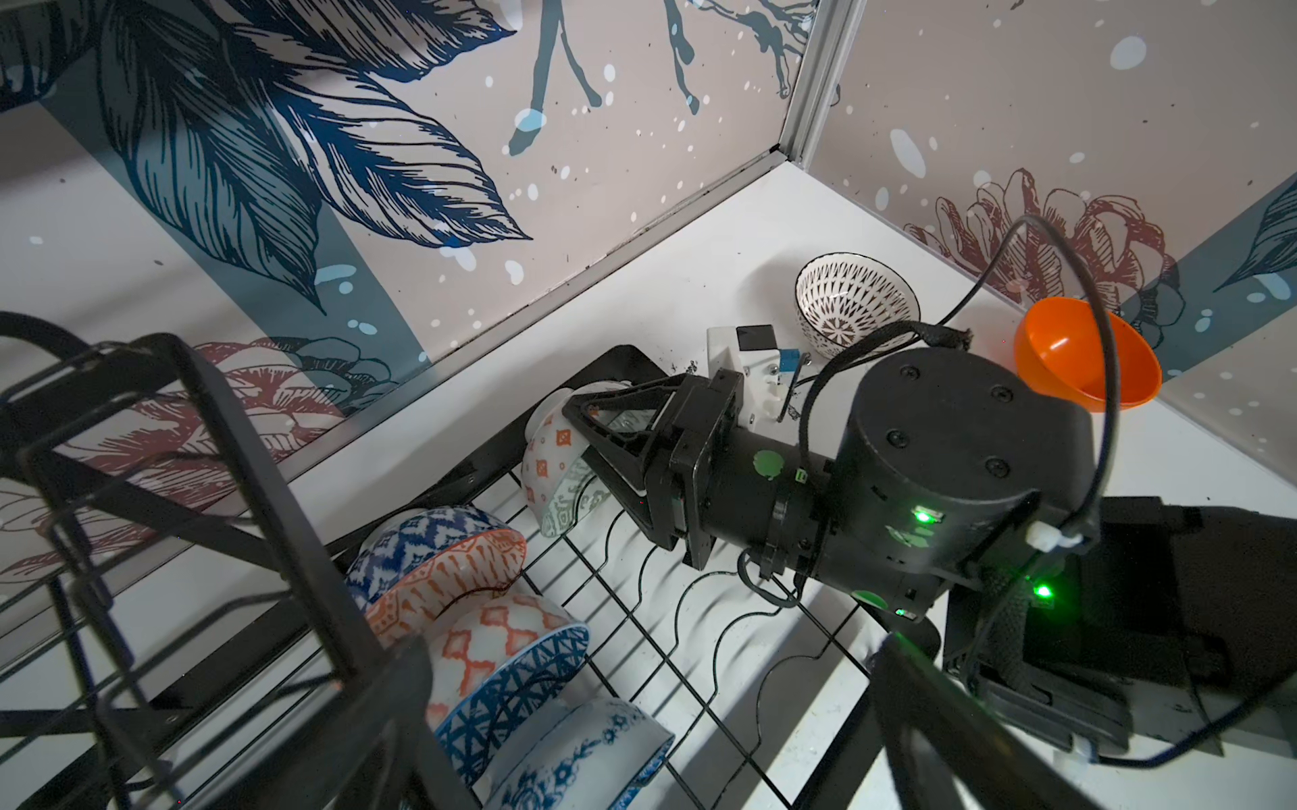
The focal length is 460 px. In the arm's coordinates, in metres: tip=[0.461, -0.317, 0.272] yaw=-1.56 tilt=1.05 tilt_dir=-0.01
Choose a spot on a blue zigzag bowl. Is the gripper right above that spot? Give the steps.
Blue zigzag bowl: at (421, 541)
Spot straight below the gripper: (629, 697)
Gap right in the picture ≈ -0.111 m
Gap up in the picture ≈ 0.064 m
Picture right, in the arm's axes = (cos(yaw), sin(yaw)) = (cos(-1.56), sin(-1.56)) = (0.011, -1.000)
Picture up, in the arm's axes = (-sin(yaw), cos(yaw)) = (1.000, 0.011)
Move = gap right × picture right + gap up × picture up = -0.111 × (0.011, -1.000) + 0.064 × (1.000, 0.011) = (0.063, 0.112) m
Target = tip + move = (0.461, -0.317) + (0.063, 0.112) = (0.524, -0.205) m
Length of the move = √(0.063² + 0.112²) = 0.129 m
Lined up (within 0.02 m)? 0.129 ≥ 0.02, so no
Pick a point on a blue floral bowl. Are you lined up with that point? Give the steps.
Blue floral bowl: at (590, 750)
Spot straight below the gripper: (629, 697)
Gap right in the picture ≈ -0.018 m
Gap up in the picture ≈ -0.022 m
Picture right, in the arm's axes = (cos(yaw), sin(yaw)) = (cos(-1.56), sin(-1.56)) = (0.011, -1.000)
Picture up, in the arm's axes = (-sin(yaw), cos(yaw)) = (1.000, 0.011)
Move = gap right × picture right + gap up × picture up = -0.018 × (0.011, -1.000) + (-0.022) × (1.000, 0.011) = (-0.022, 0.018) m
Target = tip + move = (0.461, -0.317) + (-0.022, 0.018) = (0.439, -0.299) m
Length of the move = √((-0.022)² + 0.018²) = 0.028 m
Lined up (within 0.02 m)? 0.028 ≥ 0.02, so no
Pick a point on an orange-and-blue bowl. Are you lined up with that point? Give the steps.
Orange-and-blue bowl: at (505, 652)
Spot straight below the gripper: (629, 697)
Gap right in the picture ≈ -0.060 m
Gap up in the picture ≈ 0.015 m
Picture right, in the arm's axes = (cos(yaw), sin(yaw)) = (cos(-1.56), sin(-1.56)) = (0.011, -1.000)
Picture up, in the arm's axes = (-sin(yaw), cos(yaw)) = (1.000, 0.011)
Move = gap right × picture right + gap up × picture up = -0.060 × (0.011, -1.000) + 0.015 × (1.000, 0.011) = (0.014, 0.060) m
Target = tip + move = (0.461, -0.317) + (0.014, 0.060) = (0.475, -0.257) m
Length of the move = √(0.014² + 0.060²) = 0.062 m
Lined up (within 0.02 m)? 0.062 ≥ 0.02, so no
